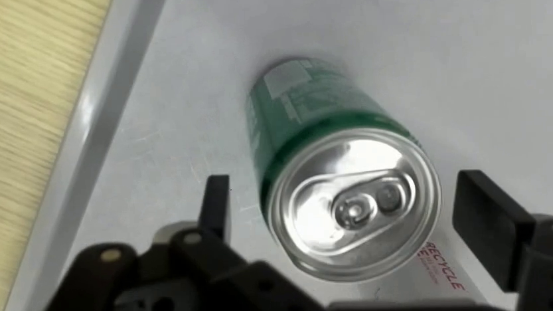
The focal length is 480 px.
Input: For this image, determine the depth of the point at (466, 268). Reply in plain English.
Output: The depth is 297 mm.
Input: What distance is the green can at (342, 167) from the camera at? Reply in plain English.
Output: 146 mm or so.
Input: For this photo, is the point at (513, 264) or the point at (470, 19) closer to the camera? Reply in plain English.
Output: The nearer one is the point at (513, 264).
